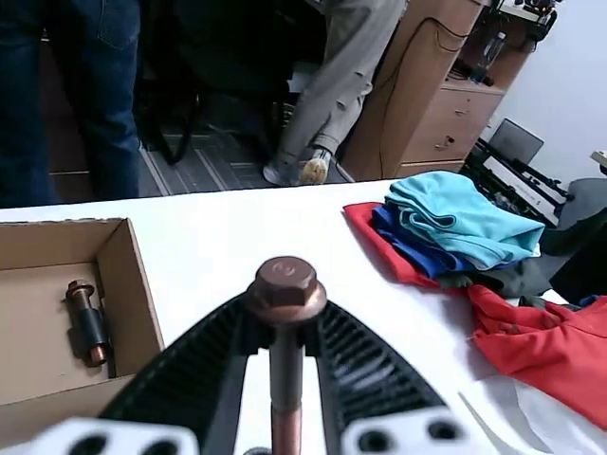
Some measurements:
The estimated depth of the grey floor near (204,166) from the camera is 68.8 inches.
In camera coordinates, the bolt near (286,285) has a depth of 4.6 inches.
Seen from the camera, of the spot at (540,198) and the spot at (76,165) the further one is the spot at (540,198).
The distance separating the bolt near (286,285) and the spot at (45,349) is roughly 10.9 inches.
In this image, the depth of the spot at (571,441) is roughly 14.4 inches.
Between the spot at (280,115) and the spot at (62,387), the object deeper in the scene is the spot at (280,115).
